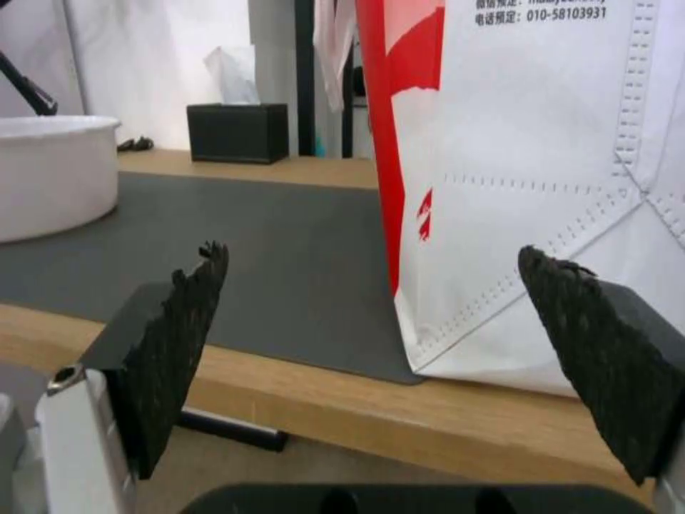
<question>Is the spot at pixel (335, 369) in front of the bag at (543, 179), as seen from the camera? (yes/no)</question>
<answer>no</answer>
<question>Q: distance between the spot at pixel (668, 348) and the bag at (543, 179)?</question>
<answer>13.7 cm</answer>
<question>Which is further into the scene, the spot at pixel (99, 196) or the spot at pixel (511, 181)?</question>
<answer>the spot at pixel (99, 196)</answer>
<question>Can you tell me whether the spot at pixel (101, 171) or the spot at pixel (164, 365) is closer to the camera?</question>
<answer>the spot at pixel (164, 365)</answer>
